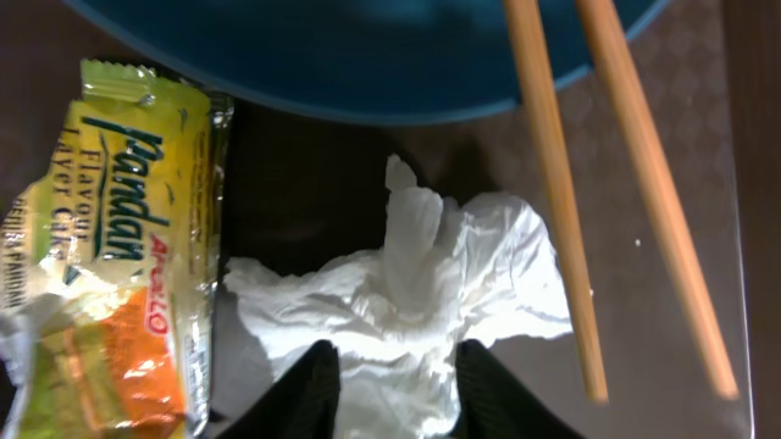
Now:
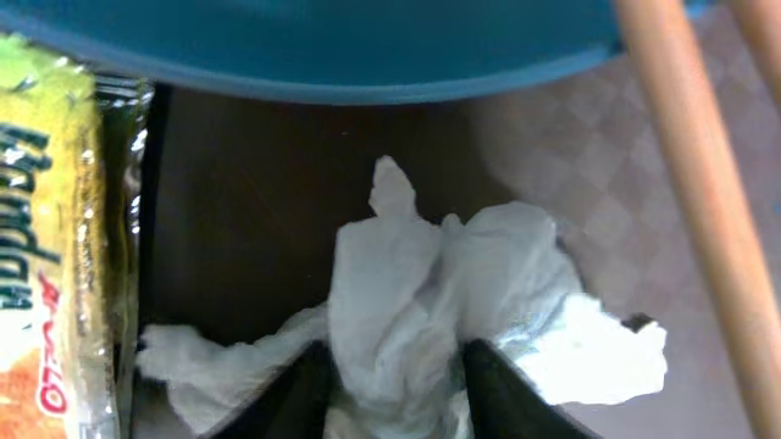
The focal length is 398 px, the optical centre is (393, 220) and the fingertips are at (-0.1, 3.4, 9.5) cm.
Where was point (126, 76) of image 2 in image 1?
[216, 95]
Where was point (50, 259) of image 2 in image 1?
[160, 223]
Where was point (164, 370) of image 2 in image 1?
[240, 288]
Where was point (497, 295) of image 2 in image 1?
[492, 247]
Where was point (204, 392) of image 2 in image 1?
[264, 308]
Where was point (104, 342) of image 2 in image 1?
[204, 279]
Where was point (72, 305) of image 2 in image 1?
[186, 251]
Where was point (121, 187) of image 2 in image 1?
[212, 173]
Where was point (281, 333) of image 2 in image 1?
[322, 271]
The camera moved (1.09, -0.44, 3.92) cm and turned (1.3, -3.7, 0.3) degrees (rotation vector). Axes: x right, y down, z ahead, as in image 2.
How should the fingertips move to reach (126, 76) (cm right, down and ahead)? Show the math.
Match in image 1: (216, 95)
Lens distortion: small
With the camera's turn undone = (216, 95) rotated by (-1.3, 3.7, -0.3) degrees = (246, 109)
Parallax in x = 246 - 126 = 120 px
Pixels from centre = 246 - 393 = -147 px
Depth = (focal length × move right - pixels from centre × move ahead) / parallax = (398 × 1.09 - (-147) × 3.92) / 120 = (433.82 - (-576.24)) / 120 = 1010.06 / 120 = 8.4 cm
Right of the camera = (x - centre x) × depth / focal length = (126 - 393) × 8.4 / 398 = -5.6 cm
Down from the camera = (y - centre y) × depth / focal length = (76 - 220) × 8.4 / 398 = -3.0 cm
Offset = (right, down, depth) - fingertips = (-5.6, -3.0, 8.4) - (-0.1, 3.4, 9.5) = (-5.5, -6.4, -1.1) cm
Between the fingers? no
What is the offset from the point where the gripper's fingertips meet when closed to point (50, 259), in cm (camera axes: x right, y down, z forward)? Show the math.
Match in image 1: (160, 223)
Lens distortion: small
With the camera's turn undone = (160, 223) rotated by (-1.3, 3.7, -0.3) degrees = (193, 233)
Parallax in x = 193 - 50 = 143 px
Pixels from centre = 193 - 393 = -200 px
Depth = (focal length × move right - pixels from centre × move ahead) / parallax = (398 × 1.09 - (-200) × 3.92) / 143 = (433.82 - (-784)) / 143 = 1217.82 / 143 = 8.5 cm
Right of the camera ≈ -7.5 cm
Down from the camera ≈ 0.8 cm
Offset = (right, down, depth) - fingertips = (-7.5, 0.8, 8.5) - (-0.1, 3.4, 9.5) = (-7.4, -2.6, -1.0) cm
Between the fingers? no
